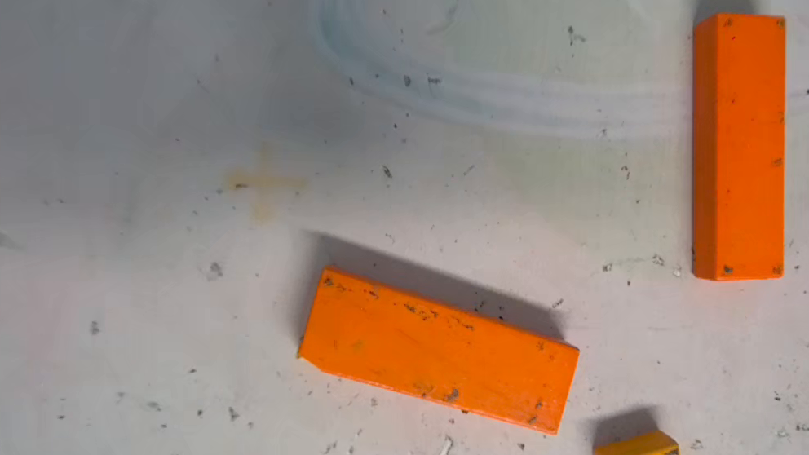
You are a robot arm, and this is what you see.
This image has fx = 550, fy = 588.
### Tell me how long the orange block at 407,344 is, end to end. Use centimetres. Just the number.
8.8

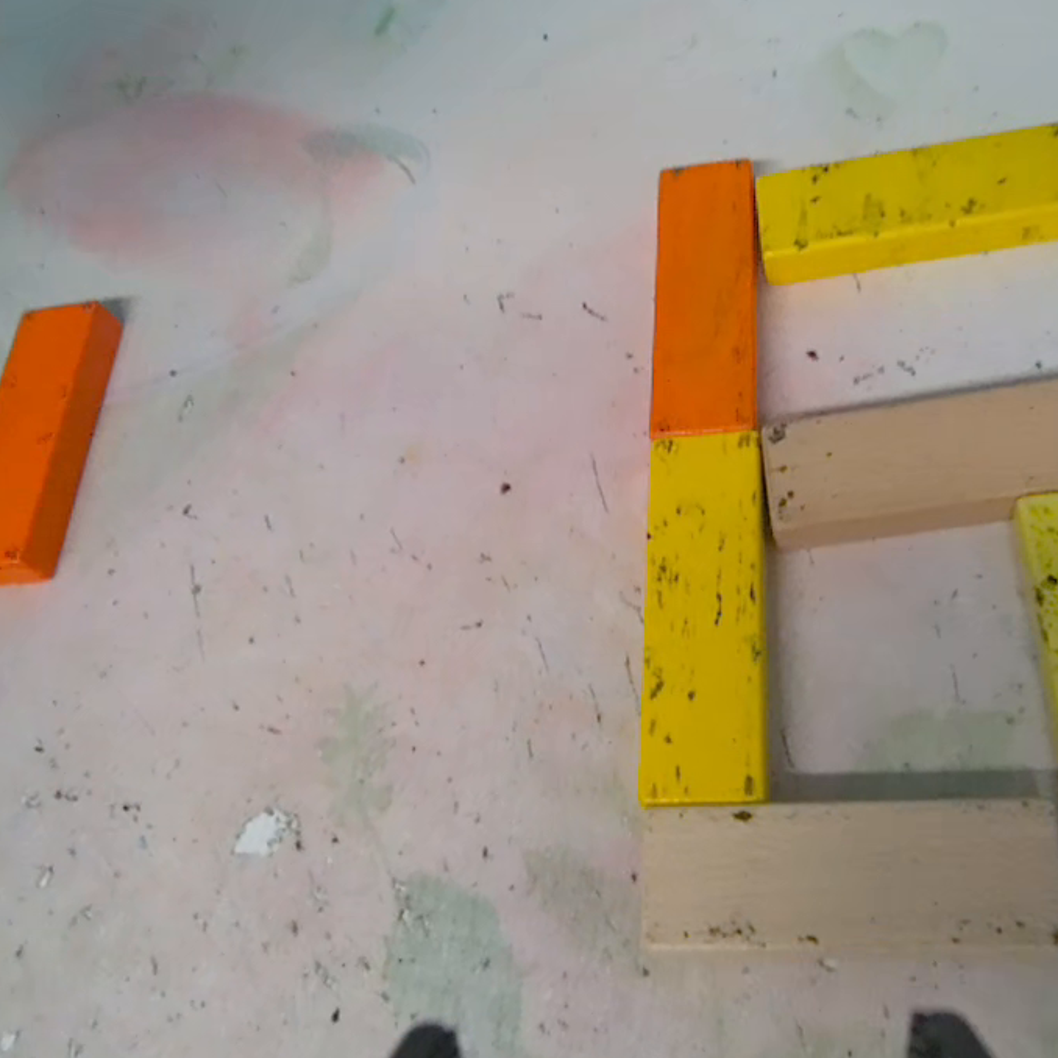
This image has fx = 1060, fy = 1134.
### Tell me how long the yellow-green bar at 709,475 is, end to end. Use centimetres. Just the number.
8.8

